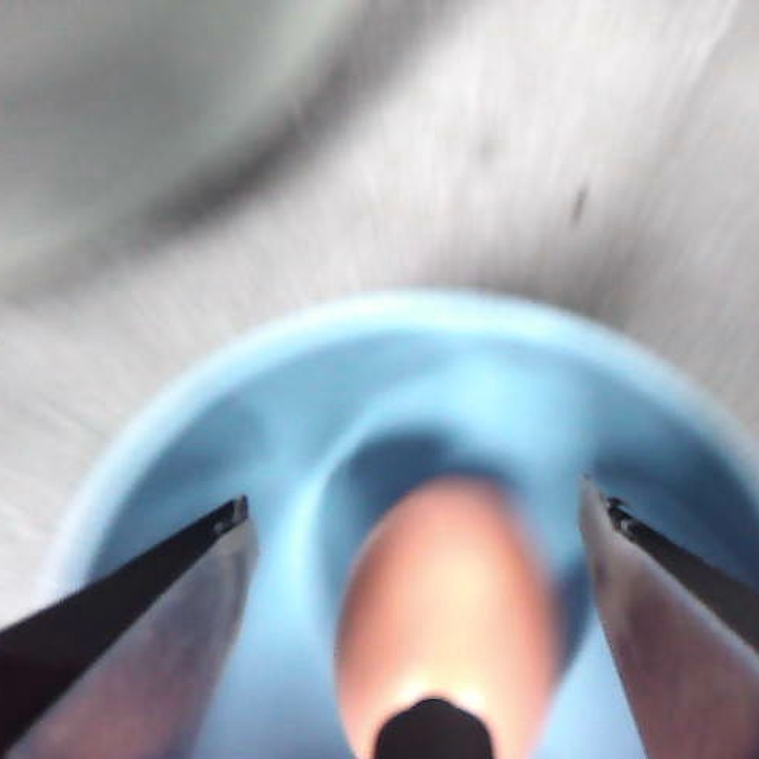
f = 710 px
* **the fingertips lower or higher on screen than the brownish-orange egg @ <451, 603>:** Higher
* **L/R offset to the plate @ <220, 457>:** Left by 1.4 inches
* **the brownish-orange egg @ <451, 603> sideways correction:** Right by 0.2 inches
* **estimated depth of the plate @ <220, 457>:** 4.9 inches
